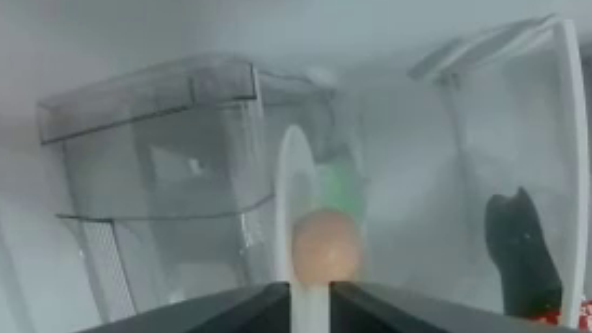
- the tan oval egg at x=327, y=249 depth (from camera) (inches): 6.6
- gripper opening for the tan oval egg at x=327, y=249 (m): 0.037
